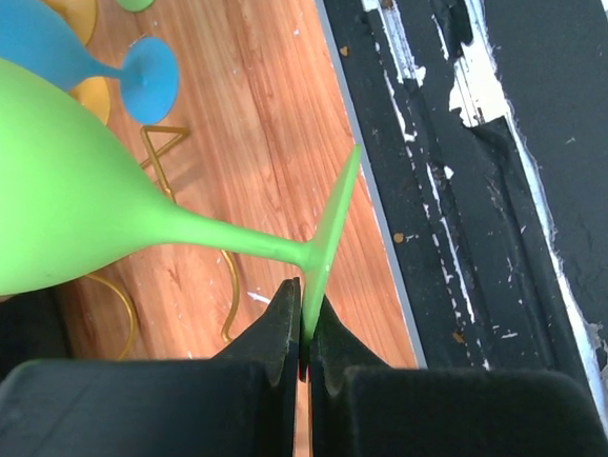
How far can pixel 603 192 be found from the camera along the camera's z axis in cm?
21.2

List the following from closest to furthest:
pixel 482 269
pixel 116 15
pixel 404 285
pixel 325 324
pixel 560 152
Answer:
pixel 325 324, pixel 560 152, pixel 482 269, pixel 404 285, pixel 116 15

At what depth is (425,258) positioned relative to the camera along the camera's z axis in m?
0.268

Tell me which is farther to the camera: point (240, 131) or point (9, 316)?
point (9, 316)

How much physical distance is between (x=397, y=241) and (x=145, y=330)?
27.3 centimetres

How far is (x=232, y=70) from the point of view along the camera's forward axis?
32.5 cm

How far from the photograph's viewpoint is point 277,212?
1.040ft

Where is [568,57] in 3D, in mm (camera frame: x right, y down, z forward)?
(139, -90, 215)

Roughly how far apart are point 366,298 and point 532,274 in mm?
105

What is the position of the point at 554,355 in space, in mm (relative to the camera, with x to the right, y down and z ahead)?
(145, 73, 231)

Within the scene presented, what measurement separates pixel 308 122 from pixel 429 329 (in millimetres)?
165

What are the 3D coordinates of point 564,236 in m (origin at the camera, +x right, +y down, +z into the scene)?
(0.143, 0.004, 0.223)

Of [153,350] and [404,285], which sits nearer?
[404,285]

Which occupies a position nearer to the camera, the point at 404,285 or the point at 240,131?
the point at 404,285

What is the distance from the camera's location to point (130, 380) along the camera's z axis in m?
0.033

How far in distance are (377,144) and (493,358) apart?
6.11 inches

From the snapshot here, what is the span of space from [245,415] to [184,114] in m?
0.353

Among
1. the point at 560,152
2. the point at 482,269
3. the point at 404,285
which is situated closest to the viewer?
the point at 560,152

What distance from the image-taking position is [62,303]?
47.6 cm

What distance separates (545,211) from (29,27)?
32.2 centimetres

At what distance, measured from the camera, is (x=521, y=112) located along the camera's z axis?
0.748ft

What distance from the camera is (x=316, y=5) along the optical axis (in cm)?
28.6

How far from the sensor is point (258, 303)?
334 mm
